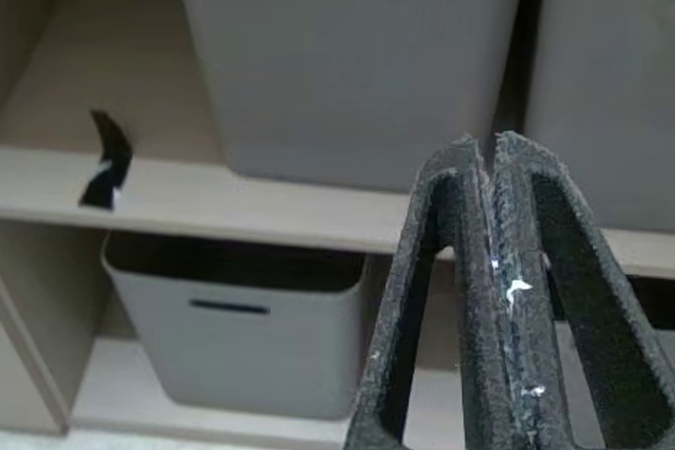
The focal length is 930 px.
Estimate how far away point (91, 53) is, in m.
0.952
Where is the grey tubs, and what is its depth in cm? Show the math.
Location: (351, 22)
Opposite edges: (185, 11), (509, 39)
Size in the image = sqrt((509 - 185)^2 + (39 - 11)^2) = 325 px
Actual size: about 24.4 cm
Depth = focal length * actual size / size in the image = 930 * 24.4 / 325 = 69.8 cm
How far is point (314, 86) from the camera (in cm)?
75.1
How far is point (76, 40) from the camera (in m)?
0.962
